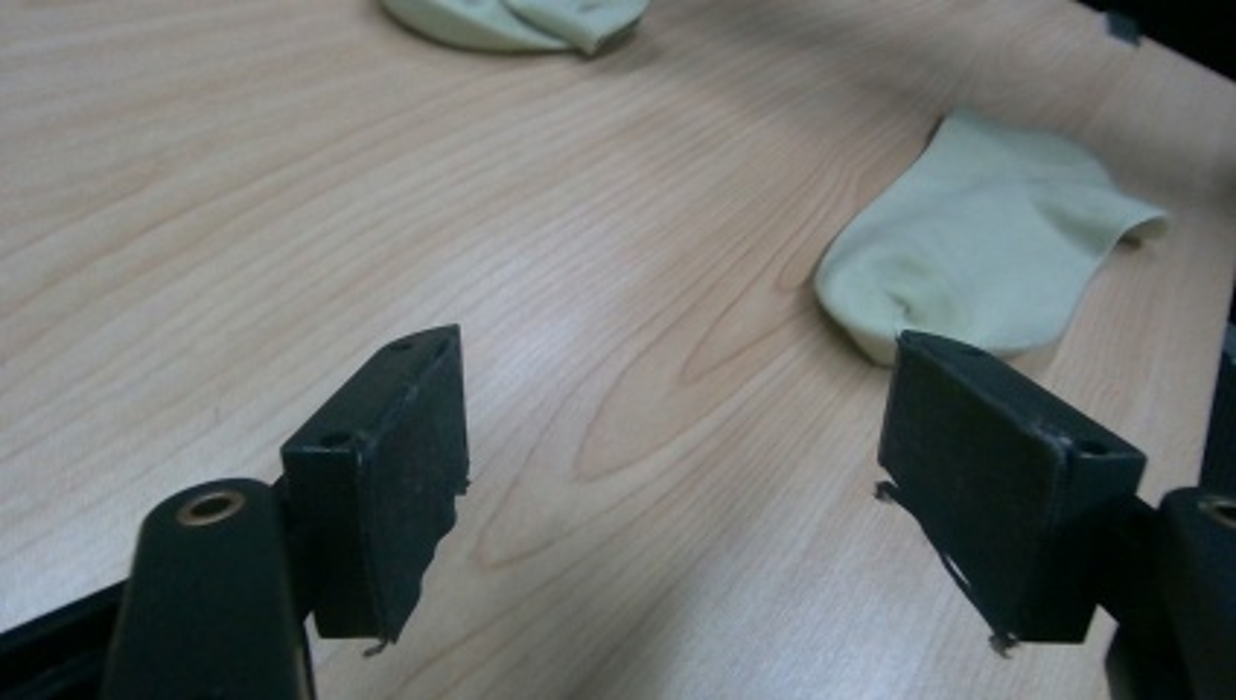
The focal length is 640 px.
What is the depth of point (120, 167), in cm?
16.3
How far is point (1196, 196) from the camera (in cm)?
29.5
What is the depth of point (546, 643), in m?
0.118
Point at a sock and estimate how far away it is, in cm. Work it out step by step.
Pixel: (963, 261)
Edge pixels: (900, 177), (1063, 328)
Size in pixels = √((1063 - 900)² + (328 - 177)²) = 222 px
Real size ≈ 7.9 cm
Distance from the camera = focal length · real size / size in pixels = 640 · 7.9 / 222 = 22.8 cm
